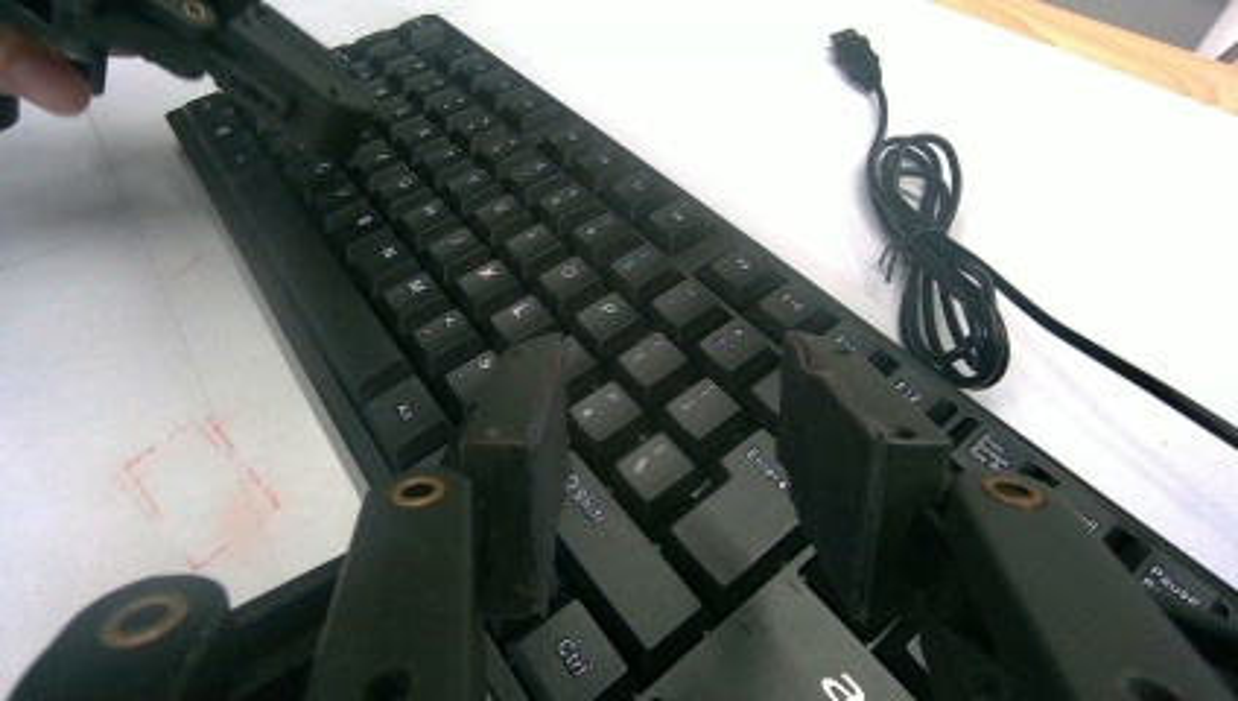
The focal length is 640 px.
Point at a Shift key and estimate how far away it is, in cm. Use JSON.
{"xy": [643, 606], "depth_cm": 12.6}
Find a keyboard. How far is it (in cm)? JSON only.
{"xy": [497, 232], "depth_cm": 19.8}
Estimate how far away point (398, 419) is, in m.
0.156
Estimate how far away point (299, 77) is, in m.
0.189
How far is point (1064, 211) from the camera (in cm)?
23.5
